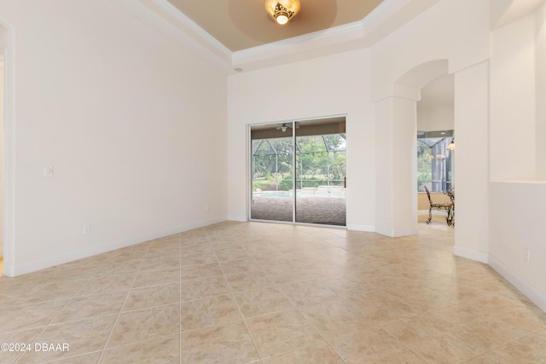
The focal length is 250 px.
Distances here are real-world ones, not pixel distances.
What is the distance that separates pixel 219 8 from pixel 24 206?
13.2ft

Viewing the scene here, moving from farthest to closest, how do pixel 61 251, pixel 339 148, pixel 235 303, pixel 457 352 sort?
pixel 339 148, pixel 61 251, pixel 235 303, pixel 457 352

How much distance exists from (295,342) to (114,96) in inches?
161

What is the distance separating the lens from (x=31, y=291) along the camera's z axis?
246cm

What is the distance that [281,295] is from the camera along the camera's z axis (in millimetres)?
2371

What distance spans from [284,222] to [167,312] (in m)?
4.17

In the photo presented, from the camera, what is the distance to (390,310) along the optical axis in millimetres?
2086

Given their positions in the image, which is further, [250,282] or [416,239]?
[416,239]

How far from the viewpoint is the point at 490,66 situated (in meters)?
3.13

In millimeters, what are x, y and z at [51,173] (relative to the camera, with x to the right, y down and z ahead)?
(-2744, -106, 3113)

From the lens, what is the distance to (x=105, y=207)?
371 cm

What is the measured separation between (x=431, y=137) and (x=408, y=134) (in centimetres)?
441

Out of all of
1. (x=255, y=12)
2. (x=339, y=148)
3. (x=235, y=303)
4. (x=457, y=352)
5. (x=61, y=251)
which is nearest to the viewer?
(x=457, y=352)

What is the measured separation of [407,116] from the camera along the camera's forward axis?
478 cm

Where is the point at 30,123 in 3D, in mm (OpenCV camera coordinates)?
(-2822, -684, 2920)

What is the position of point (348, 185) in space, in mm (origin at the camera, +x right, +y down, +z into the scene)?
(1597, 72, 5312)

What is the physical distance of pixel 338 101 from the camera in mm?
5367

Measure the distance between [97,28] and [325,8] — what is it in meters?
3.54

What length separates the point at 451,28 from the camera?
11.6 feet

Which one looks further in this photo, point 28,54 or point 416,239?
point 416,239

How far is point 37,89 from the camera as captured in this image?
9.79 feet

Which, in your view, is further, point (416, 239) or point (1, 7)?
point (416, 239)

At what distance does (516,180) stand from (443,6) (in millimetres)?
2653
